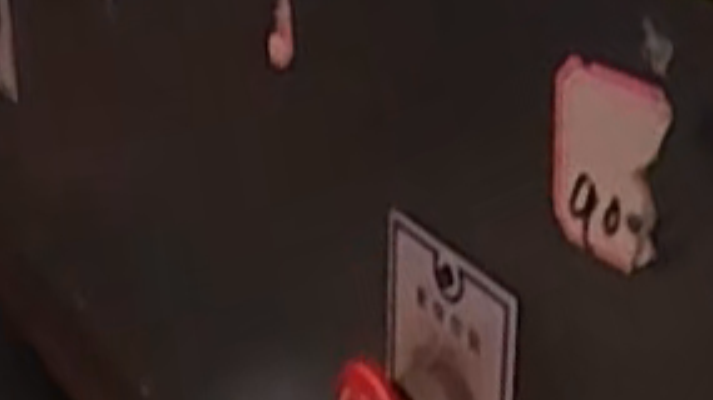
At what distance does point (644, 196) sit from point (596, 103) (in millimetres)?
23

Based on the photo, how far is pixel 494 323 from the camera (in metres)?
0.391

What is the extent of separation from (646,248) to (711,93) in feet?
0.144

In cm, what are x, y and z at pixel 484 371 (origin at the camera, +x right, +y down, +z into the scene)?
(3.3, 4.5, 40.3)

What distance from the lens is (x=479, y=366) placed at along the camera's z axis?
41.0cm

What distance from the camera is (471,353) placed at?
16.19 inches

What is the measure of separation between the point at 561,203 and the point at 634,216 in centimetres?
2.3

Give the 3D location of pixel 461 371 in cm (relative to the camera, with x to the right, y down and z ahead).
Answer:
(2.8, 4.6, 41.6)

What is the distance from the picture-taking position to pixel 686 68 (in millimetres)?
308

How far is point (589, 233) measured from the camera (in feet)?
1.143

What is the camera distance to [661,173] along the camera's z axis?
0.323 meters

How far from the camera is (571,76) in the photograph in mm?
337

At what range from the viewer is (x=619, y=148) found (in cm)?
32.9

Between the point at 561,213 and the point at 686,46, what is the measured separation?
61 mm

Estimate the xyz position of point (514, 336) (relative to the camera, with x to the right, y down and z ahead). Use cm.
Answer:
(4.0, 3.4, 38.8)

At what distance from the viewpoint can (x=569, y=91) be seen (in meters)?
0.338
